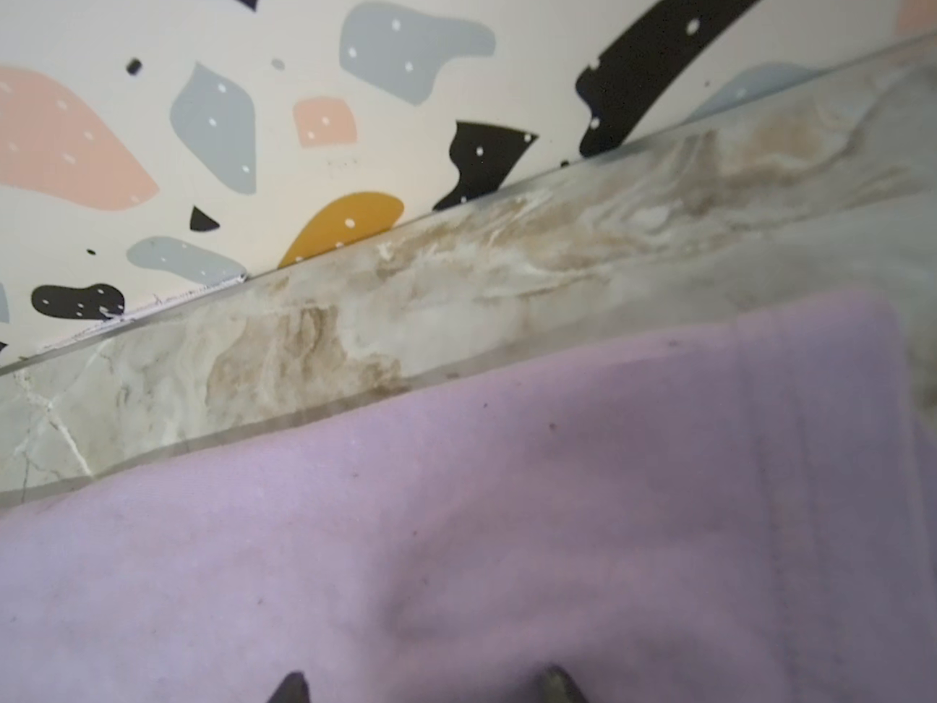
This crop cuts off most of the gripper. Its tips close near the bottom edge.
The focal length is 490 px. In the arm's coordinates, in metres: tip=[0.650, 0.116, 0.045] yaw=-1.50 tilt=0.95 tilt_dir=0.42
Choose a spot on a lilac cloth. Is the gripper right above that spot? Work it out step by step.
Lilac cloth: pixel (675, 511)
Going straight down, the gripper lands at: (440, 691)
Offset right in the picture ≈ 0.050 m
Offset up in the picture ≈ 0.031 m
Picture right, in the arm's axes = (cos(yaw), sin(yaw)) = (cos(-1.50), sin(-1.50)) = (0.071, -0.997)
Picture up, in the arm's axes = (-sin(yaw), cos(yaw)) = (0.997, 0.071)
Move = offset right × picture right + offset up × picture up = 0.050 × (0.071, -0.997) + 0.031 × (0.997, 0.071) = (0.034, -0.048) m
Goal = tip + move = (0.650, 0.116) + (0.034, -0.048) = (0.684, 0.068) m
Length of the move = √(0.034² + (-0.048)²) = 0.059 m
Lined up (within 0.02 m)? 0.059 ≥ 0.02, so no
